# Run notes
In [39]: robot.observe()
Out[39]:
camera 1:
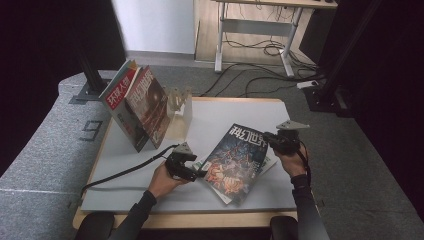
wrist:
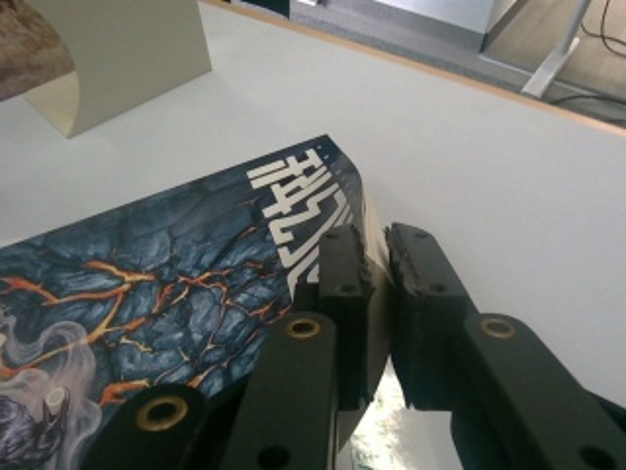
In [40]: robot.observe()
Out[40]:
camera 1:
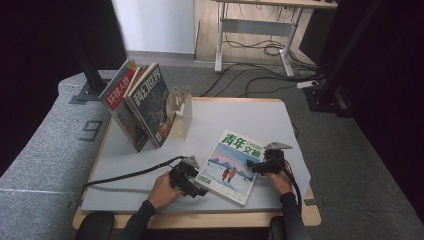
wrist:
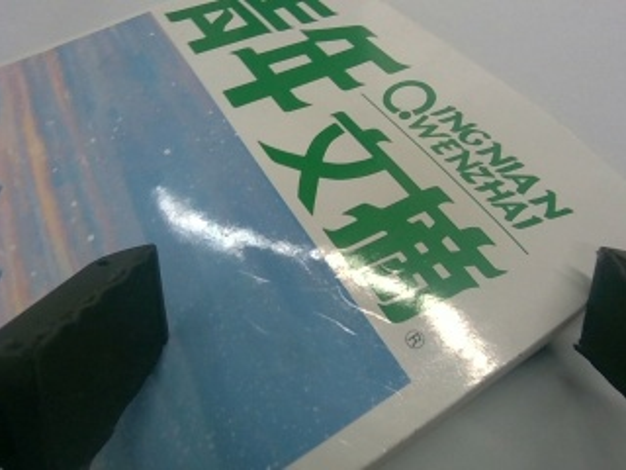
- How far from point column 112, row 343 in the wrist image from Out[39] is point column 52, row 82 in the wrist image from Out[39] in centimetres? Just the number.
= 29.3
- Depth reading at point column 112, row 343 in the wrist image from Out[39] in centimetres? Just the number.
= 19.7
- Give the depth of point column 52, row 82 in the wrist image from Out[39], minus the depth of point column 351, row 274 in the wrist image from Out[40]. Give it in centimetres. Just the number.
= 29.0
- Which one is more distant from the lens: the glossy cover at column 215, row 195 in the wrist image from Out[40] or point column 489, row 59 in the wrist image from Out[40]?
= point column 489, row 59 in the wrist image from Out[40]
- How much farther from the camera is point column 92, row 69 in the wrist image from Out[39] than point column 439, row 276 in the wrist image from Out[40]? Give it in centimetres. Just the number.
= 22.8
